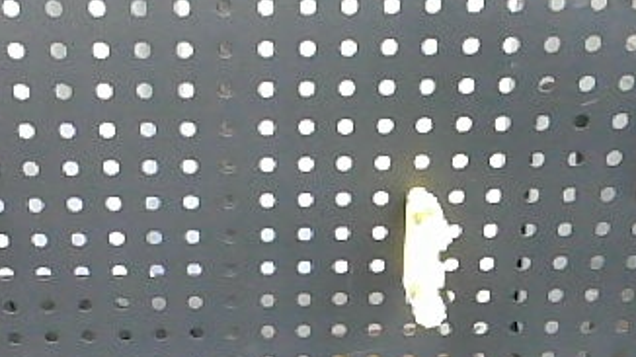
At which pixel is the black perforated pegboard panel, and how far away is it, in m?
(104, 270), 0.408 m
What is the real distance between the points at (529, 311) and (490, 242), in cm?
3.9
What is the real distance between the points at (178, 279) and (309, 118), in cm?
9.0
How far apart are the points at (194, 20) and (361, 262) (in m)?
0.12
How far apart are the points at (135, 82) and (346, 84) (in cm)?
8.2
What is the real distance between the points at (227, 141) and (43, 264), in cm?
9.4
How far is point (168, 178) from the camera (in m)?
0.39
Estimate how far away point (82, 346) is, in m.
0.42
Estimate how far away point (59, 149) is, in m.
0.38
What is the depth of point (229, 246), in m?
0.41
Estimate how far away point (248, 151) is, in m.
0.39
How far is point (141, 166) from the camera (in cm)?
38.7
